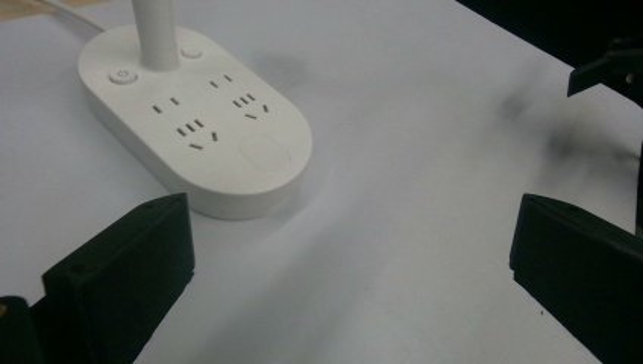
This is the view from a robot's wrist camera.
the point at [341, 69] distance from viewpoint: 13.2 inches
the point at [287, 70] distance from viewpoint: 12.3 inches
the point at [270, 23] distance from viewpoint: 13.8 inches
